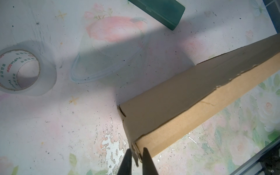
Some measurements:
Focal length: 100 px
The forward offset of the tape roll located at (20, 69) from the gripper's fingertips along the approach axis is 18.0 cm.
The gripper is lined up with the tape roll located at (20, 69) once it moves 27.6 cm left and 3.5 cm up.
